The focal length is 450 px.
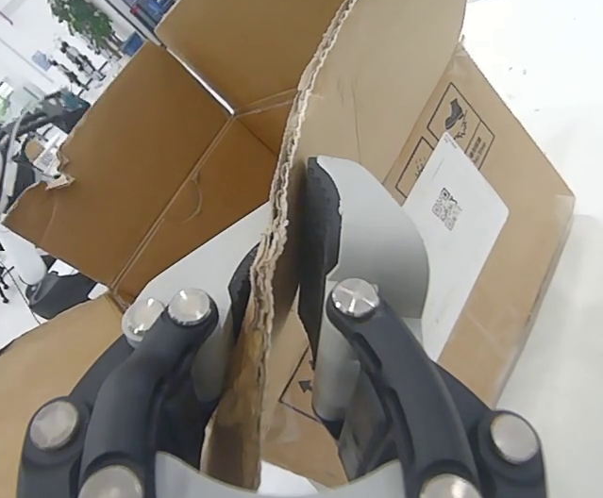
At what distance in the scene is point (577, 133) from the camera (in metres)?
0.377

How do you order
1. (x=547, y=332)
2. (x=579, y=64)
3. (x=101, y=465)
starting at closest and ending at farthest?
(x=101, y=465) → (x=547, y=332) → (x=579, y=64)

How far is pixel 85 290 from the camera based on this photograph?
2442mm

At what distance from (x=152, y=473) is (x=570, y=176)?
0.390 meters

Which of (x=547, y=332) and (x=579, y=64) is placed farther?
(x=579, y=64)

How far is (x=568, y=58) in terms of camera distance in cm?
42.4

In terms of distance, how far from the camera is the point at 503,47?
19.66 inches

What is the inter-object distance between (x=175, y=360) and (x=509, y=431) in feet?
0.179

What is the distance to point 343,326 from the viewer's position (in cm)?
8.3

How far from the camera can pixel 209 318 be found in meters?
0.085

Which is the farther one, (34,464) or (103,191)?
(103,191)

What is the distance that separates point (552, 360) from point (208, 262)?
0.921 feet

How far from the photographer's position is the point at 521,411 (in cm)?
29.8

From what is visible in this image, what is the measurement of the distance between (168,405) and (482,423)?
0.167 feet

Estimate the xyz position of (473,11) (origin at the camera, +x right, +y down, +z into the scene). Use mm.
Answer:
(227, -313, 577)

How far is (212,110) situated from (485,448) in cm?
36.1

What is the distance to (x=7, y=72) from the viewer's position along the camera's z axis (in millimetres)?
5592

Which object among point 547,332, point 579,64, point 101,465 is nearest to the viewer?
point 101,465

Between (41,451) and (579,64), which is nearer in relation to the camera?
(41,451)

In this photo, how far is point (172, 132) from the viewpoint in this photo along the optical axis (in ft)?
1.215

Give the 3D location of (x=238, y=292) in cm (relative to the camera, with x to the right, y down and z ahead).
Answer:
(-1.4, 1.0, 9.3)

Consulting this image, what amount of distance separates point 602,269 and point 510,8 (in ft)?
1.251

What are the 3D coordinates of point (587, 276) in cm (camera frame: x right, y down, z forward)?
(19.5, 2.2, 31.4)
